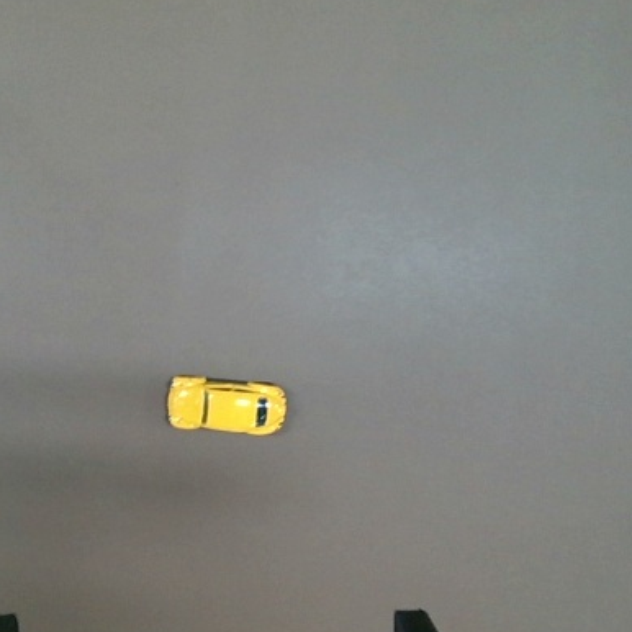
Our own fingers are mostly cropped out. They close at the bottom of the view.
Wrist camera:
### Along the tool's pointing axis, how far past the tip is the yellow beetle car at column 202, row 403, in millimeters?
386

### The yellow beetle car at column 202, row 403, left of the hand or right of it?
left

